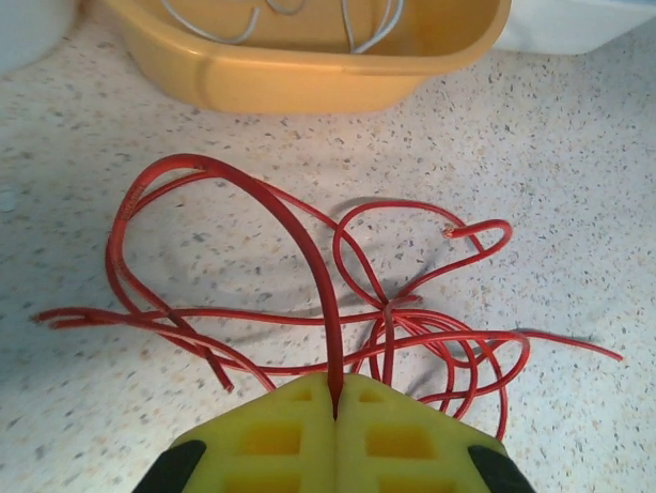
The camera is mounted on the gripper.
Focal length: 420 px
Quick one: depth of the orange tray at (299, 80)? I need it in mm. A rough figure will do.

About 149 mm

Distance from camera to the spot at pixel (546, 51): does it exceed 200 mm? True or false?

True

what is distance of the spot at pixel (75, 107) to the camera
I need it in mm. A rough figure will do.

About 172 mm

